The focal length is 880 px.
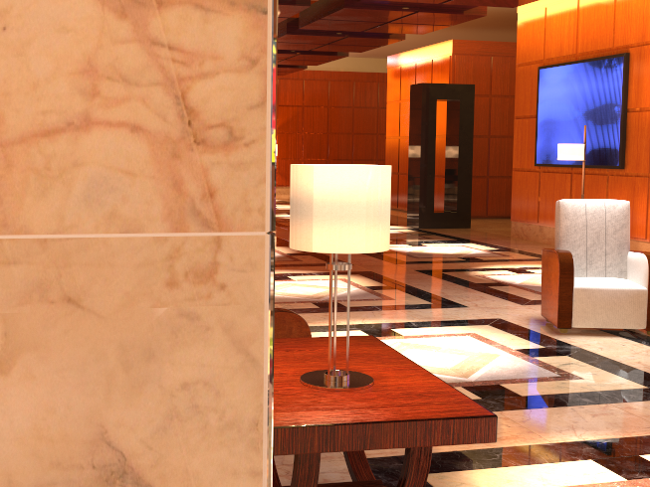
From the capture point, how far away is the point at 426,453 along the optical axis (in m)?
2.80

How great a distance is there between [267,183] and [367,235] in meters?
1.55

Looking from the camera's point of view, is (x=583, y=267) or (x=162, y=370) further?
(x=583, y=267)

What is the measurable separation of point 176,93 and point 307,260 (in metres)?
9.40

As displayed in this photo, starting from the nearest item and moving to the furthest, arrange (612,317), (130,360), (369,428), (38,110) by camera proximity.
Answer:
(38,110) < (130,360) < (369,428) < (612,317)

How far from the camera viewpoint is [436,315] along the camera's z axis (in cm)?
723

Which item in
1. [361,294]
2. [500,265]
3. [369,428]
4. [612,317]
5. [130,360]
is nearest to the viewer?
[130,360]

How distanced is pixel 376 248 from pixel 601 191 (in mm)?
9674

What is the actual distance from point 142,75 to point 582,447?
3.38 m

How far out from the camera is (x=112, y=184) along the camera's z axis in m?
1.22

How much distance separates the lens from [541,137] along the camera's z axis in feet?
43.0

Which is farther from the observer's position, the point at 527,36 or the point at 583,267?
the point at 527,36

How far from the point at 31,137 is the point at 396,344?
16.7 feet

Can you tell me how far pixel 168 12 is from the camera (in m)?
1.22

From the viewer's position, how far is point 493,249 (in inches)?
481

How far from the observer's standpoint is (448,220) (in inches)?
610

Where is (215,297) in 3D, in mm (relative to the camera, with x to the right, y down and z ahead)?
(-160, 79, 1283)

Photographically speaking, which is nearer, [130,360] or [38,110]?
[38,110]

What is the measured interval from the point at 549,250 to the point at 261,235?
5.82m

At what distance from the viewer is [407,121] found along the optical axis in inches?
762

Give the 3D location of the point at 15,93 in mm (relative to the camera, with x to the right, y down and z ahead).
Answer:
(-419, -203, 1164)

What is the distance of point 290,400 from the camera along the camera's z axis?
109 inches

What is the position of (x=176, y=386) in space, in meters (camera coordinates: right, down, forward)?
(-0.22, 0.21, 1.28)
